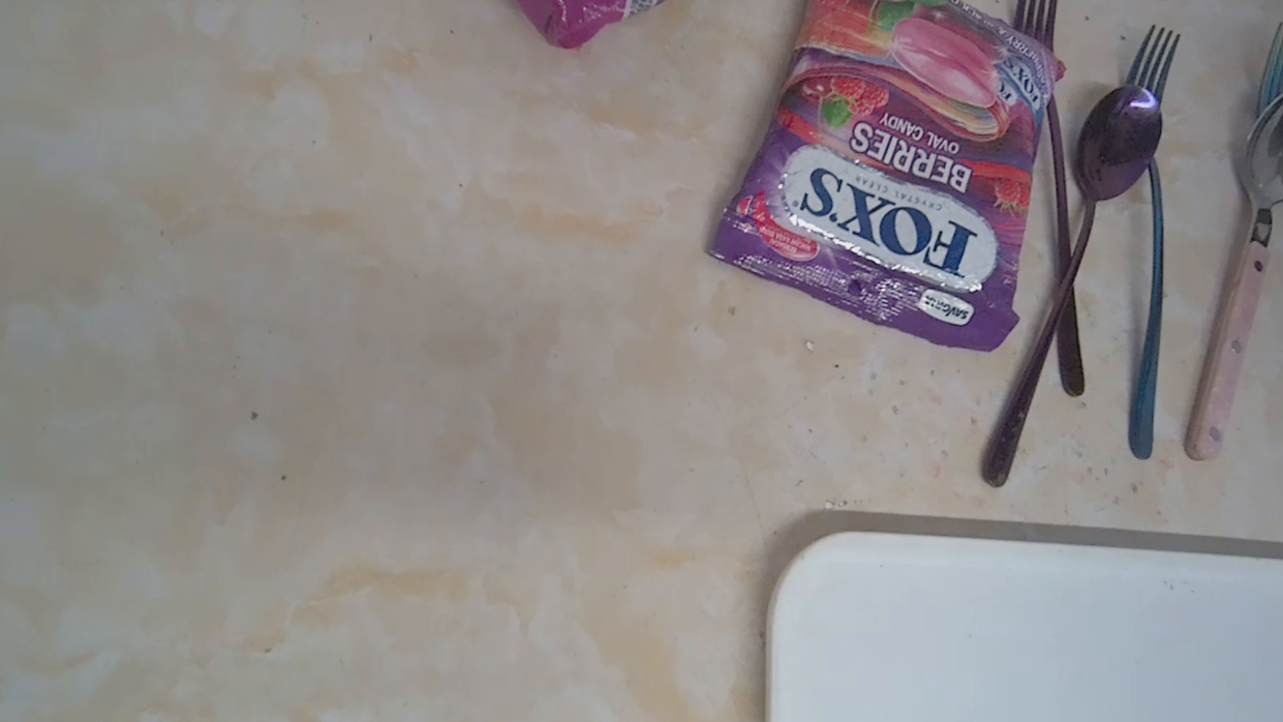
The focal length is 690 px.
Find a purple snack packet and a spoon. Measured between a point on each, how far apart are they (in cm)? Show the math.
Purple snack packet: at (879, 207), depth ≈ 28.3 cm
Spoon: at (1121, 129), depth ≈ 32.6 cm
Gap across the image ≈ 13.8 cm
Depth gap = 32.6 - 28.3 = 4.3 cm
Distance = sqrt(gap across the image^2 + depth gap^2) = sqrt(13.8^2 + 4.3^2) = 14.5 cm
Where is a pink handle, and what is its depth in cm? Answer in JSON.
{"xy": [1245, 280], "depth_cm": 33.9}
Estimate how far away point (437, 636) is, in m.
0.237
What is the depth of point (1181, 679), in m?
0.294
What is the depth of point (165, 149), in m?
0.252
